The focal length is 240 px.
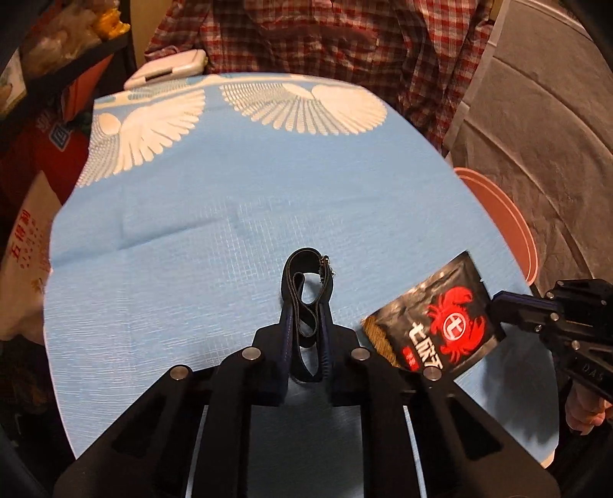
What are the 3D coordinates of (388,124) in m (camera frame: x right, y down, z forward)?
(0.122, -0.188, 0.302)

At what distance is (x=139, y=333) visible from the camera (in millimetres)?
121

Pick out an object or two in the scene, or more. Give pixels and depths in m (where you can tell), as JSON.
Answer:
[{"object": "blue tablecloth", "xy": [230, 215], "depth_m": 0.179}, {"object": "packet", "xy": [433, 322], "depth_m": 0.124}, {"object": "folded black strap", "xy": [304, 291]}]

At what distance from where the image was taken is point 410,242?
18.9cm

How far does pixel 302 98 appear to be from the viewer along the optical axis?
305 millimetres

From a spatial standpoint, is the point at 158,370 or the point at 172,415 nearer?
the point at 172,415

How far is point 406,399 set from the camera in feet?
0.208

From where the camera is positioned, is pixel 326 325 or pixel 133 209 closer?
pixel 326 325

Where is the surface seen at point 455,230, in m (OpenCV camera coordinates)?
(0.149, -0.020, 0.202)

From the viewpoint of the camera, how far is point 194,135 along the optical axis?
23.2 cm

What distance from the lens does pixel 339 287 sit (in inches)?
6.34

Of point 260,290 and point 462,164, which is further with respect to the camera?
point 462,164

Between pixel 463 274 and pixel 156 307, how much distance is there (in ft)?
0.675

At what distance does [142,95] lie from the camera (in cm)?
23.4

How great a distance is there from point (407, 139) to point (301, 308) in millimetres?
287

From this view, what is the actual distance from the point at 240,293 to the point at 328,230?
84mm

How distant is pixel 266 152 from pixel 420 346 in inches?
8.76

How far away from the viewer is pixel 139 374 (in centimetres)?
10.7
